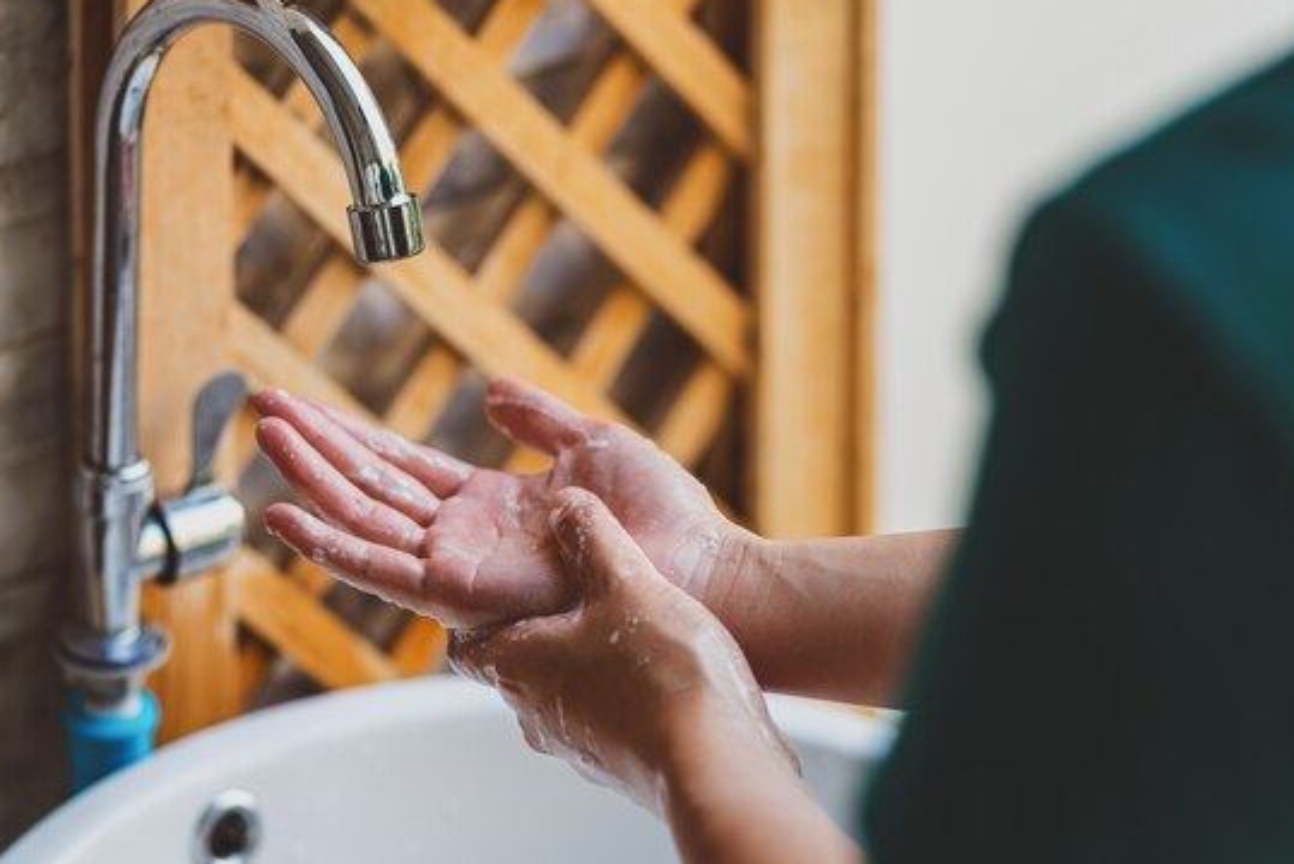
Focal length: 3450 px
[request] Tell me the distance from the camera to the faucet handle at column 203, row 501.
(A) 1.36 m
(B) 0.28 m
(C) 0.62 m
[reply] (A) 1.36 m
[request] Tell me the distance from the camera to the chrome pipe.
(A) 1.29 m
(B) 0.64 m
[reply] (A) 1.29 m
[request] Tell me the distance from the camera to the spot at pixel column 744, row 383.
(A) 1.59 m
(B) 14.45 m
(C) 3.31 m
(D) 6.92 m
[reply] (A) 1.59 m
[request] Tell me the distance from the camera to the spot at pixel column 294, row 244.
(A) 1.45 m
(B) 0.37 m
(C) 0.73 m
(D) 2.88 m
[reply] (A) 1.45 m
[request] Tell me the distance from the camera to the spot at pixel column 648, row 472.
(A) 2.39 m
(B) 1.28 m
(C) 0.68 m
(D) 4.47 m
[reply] (B) 1.28 m
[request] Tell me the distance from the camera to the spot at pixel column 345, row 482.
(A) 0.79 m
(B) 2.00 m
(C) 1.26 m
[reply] (C) 1.26 m
